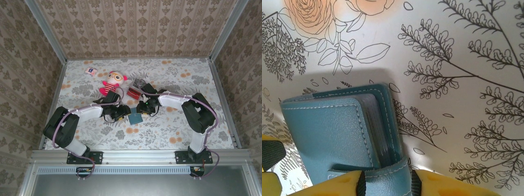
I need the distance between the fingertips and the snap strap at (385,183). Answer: 0.4 cm
